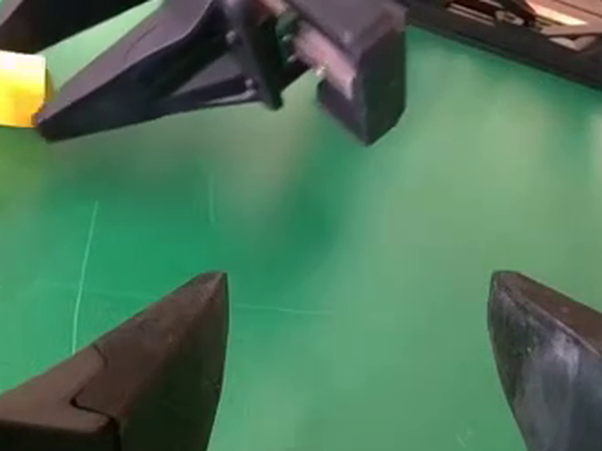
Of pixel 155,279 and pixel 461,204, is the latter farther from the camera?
yep
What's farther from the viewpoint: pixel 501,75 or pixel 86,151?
pixel 501,75
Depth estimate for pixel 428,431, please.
15.7 centimetres
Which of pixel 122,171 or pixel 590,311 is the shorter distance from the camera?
pixel 590,311
